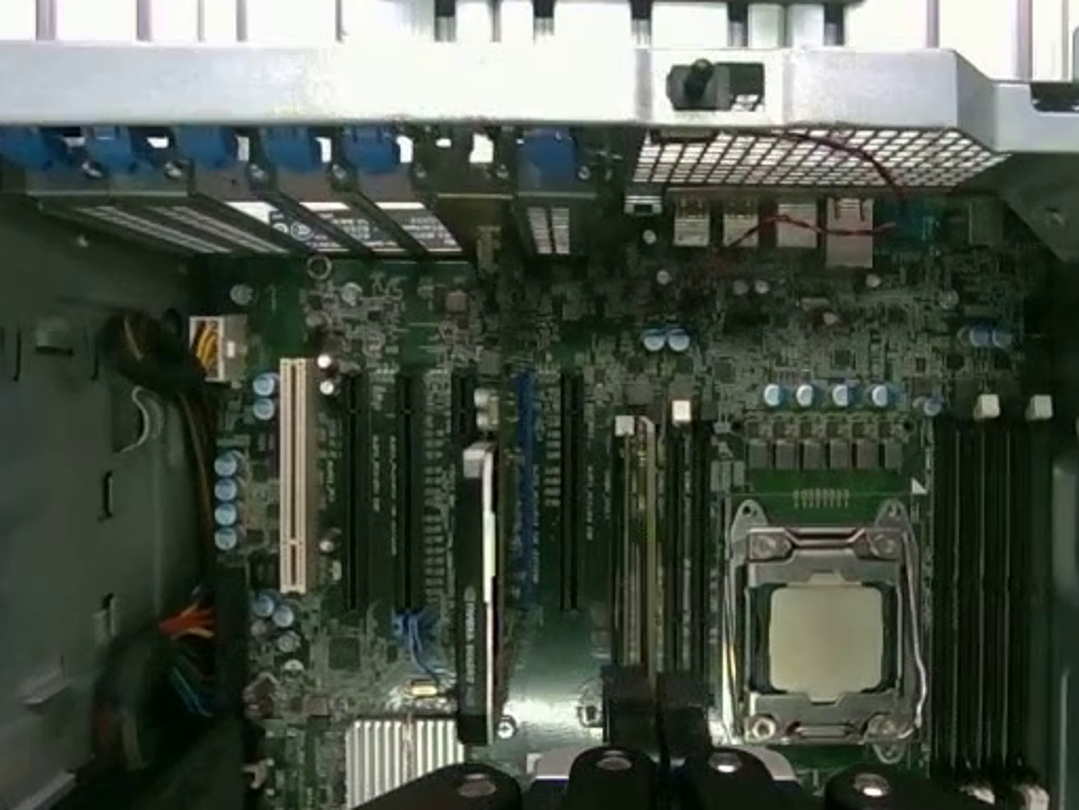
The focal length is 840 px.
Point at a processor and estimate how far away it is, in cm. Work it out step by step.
Position in the image: (825, 631)
Endpoints: (826, 576), (826, 701)
Size in the image = 701 - 576 = 125 px
True size ≈ 4.8 cm
Depth = focal length · true size / size in the image = 840 · 4.8 / 125 = 32.3 cm
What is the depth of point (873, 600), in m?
0.32
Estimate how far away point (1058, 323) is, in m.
0.32
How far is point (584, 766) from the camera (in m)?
0.12
